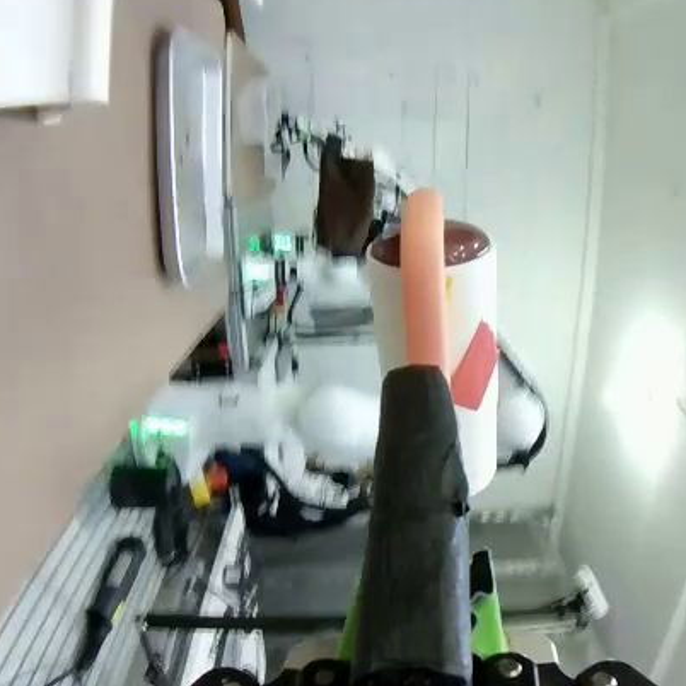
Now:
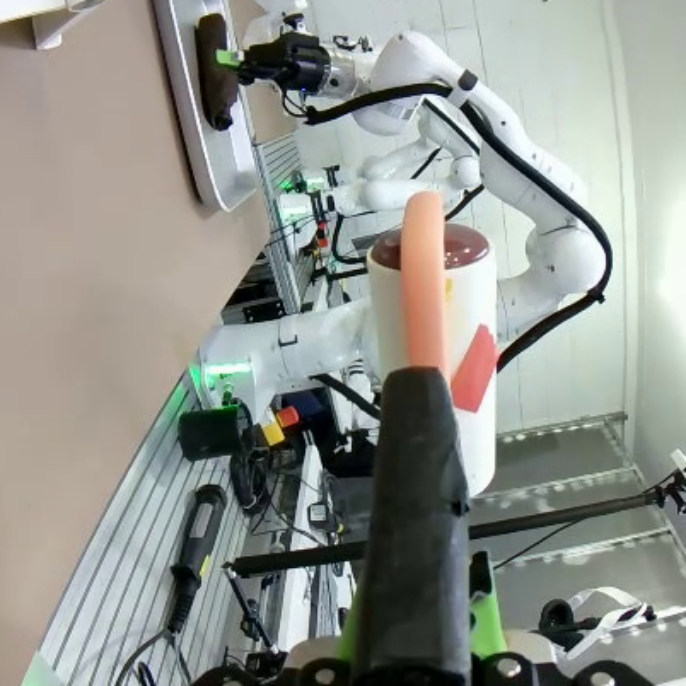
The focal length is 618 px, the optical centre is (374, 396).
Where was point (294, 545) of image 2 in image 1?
[205, 604]
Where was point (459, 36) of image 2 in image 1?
[448, 129]
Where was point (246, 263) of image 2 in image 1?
[199, 333]
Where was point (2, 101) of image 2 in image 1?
out of view
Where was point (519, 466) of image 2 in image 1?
hidden
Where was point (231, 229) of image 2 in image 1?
[189, 299]
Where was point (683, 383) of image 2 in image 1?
[614, 489]
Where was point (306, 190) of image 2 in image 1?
[272, 254]
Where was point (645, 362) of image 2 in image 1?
[580, 464]
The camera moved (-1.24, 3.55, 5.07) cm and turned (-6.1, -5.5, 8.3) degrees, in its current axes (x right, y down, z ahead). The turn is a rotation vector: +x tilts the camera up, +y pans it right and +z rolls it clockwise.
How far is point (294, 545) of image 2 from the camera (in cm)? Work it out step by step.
Same point in image 1: (205, 604)
Lens distortion: too large to triangulate
Depth ≈ 116.5 cm
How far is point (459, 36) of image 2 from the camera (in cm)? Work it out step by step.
Same point in image 1: (448, 129)
Lens distortion: too large to triangulate
Depth ≈ 358.5 cm
